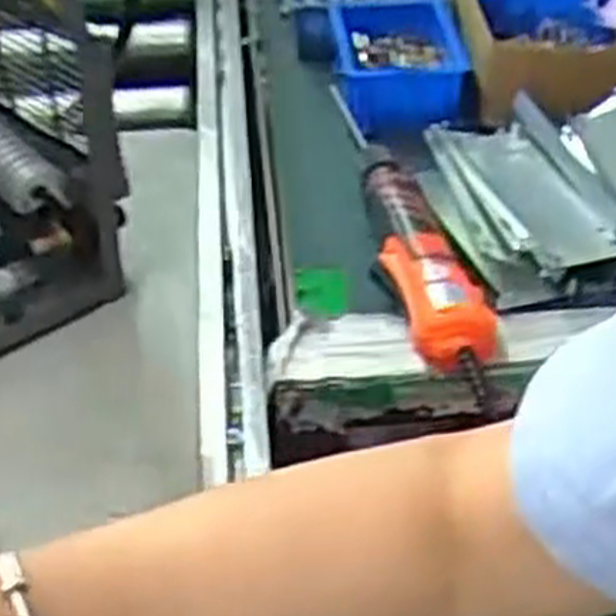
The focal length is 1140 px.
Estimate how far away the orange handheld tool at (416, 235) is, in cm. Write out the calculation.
Edges: (336, 88), (483, 414)
Actual size across the view ≈ 24.1 cm
Size in the image = √((483 - 336)² + (414 - 88)²) = 358 px
Distance = focal length × actual size / size in the image = 1140 × 24.1 / 358 = 76.7 cm
